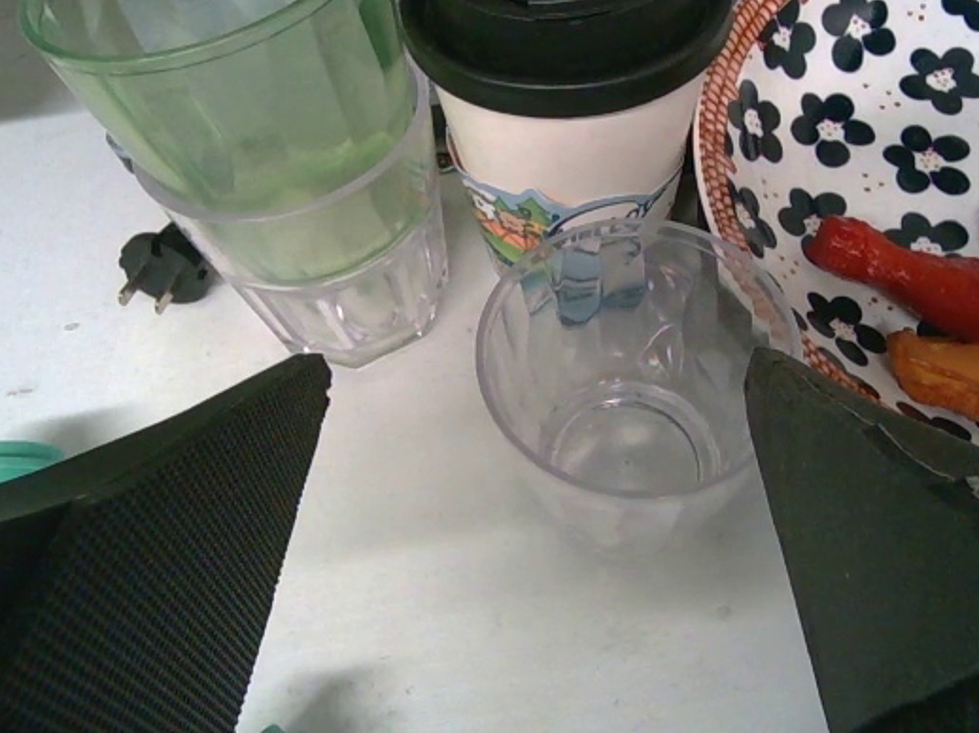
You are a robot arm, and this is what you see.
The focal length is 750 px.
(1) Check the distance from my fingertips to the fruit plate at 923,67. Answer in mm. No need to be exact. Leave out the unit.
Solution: 198
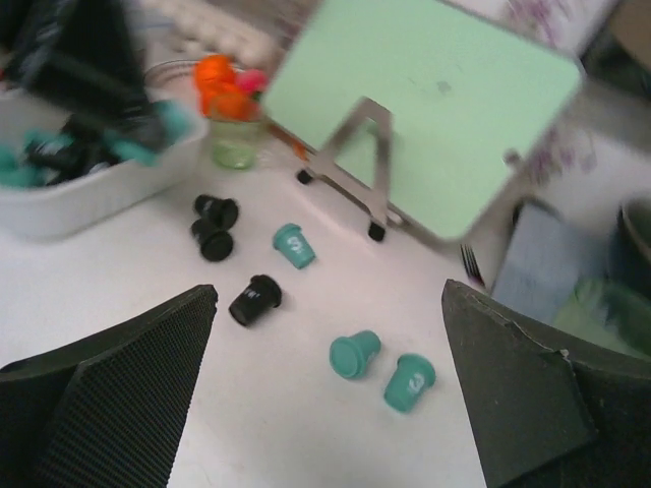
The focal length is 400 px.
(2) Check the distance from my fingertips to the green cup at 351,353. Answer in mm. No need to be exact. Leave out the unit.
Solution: 200
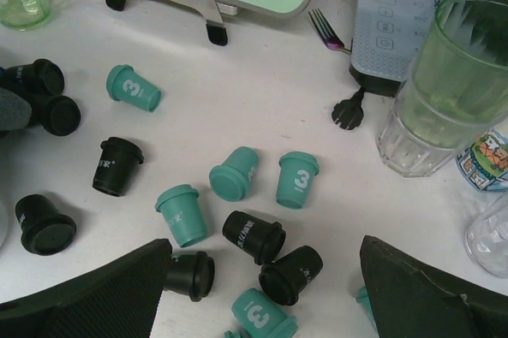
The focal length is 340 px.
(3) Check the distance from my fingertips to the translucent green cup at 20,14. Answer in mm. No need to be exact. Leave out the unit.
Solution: 394
